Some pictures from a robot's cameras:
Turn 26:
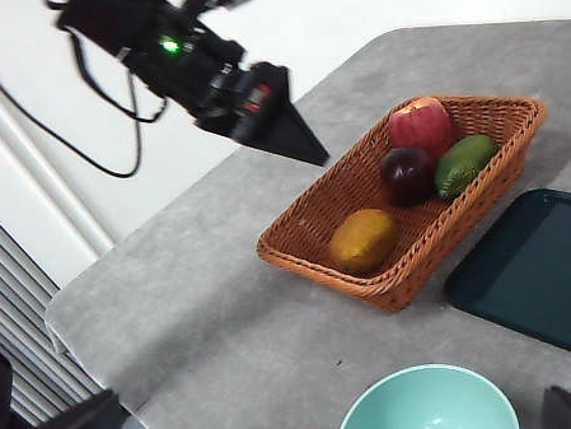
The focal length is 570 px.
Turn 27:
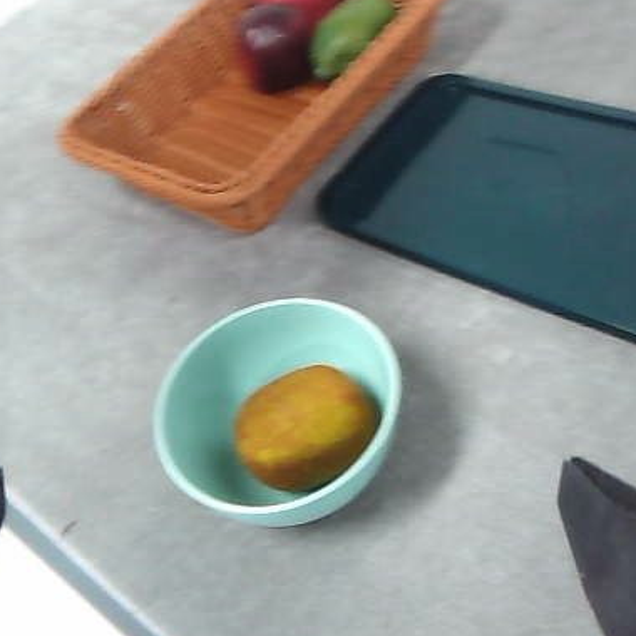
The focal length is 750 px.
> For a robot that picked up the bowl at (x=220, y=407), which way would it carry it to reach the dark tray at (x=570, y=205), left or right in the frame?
right
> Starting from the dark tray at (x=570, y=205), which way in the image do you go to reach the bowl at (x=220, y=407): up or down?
down
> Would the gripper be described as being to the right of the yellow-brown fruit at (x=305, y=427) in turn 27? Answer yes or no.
no
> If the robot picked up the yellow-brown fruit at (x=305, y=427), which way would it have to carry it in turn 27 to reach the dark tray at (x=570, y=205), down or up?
up
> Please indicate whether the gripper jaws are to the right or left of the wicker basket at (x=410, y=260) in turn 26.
left
